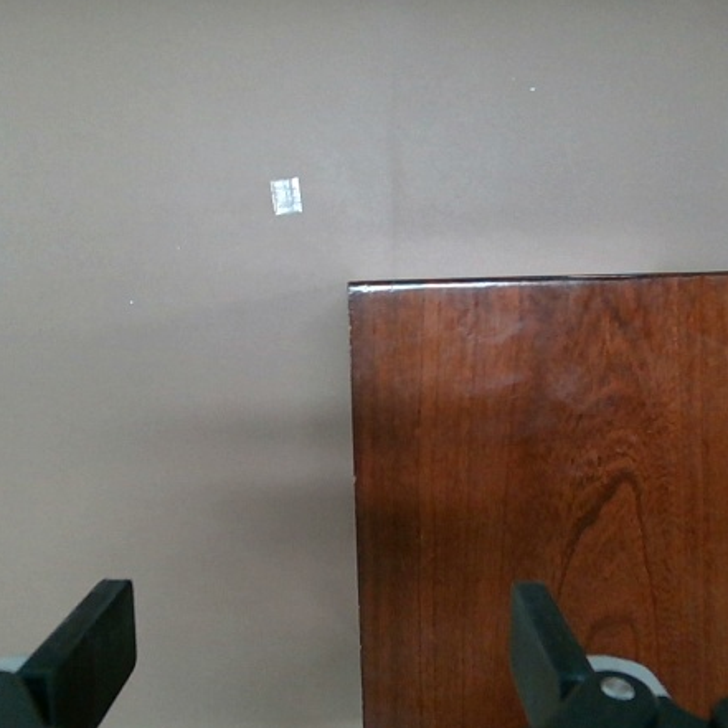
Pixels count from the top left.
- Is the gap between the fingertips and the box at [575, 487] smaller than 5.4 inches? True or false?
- false
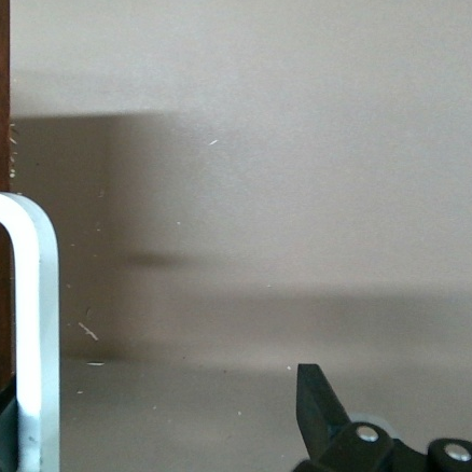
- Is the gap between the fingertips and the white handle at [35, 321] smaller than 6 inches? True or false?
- true
